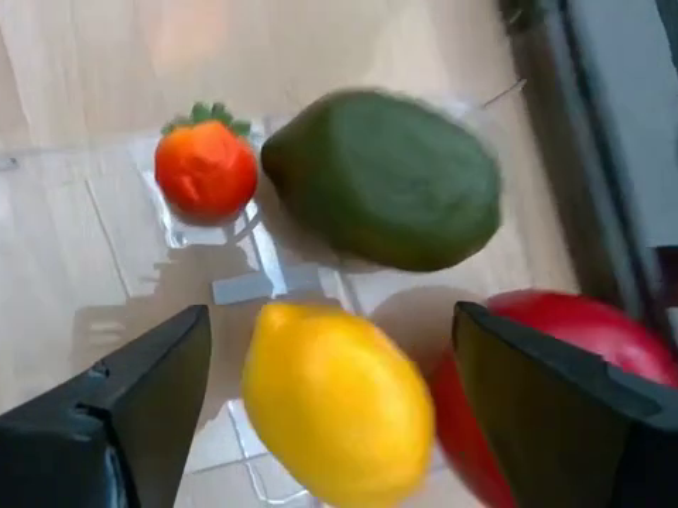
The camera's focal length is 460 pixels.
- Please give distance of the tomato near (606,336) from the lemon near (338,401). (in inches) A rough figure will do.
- roughly 3 in
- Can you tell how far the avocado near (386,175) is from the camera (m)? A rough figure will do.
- 0.13 m or so.
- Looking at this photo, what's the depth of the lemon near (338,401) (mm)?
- Estimated at 112 mm.
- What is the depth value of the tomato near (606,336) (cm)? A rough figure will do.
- Depth: 11 cm.
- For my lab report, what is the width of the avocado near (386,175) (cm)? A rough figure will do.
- Close to 7 cm.
